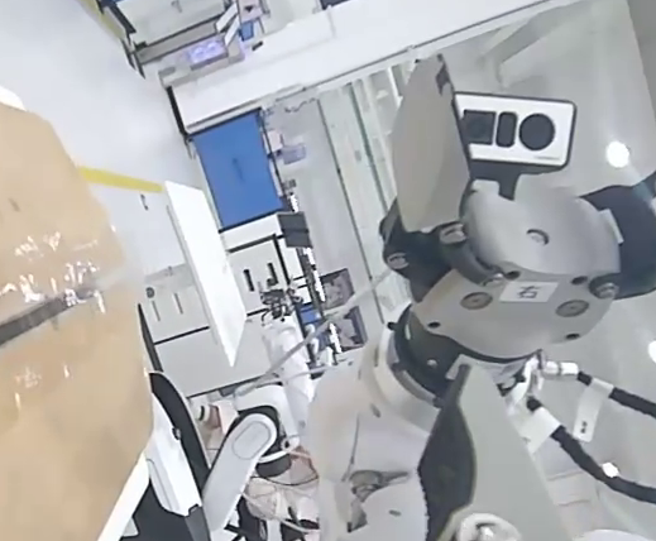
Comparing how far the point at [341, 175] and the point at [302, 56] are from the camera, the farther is the point at [341, 175].
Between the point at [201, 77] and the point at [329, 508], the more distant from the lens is the point at [201, 77].
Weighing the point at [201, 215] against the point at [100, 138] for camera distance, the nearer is the point at [201, 215].
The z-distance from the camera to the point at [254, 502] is 2.74 m.
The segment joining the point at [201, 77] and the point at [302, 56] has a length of 0.93 m.
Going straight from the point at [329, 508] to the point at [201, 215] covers 1.95 m.
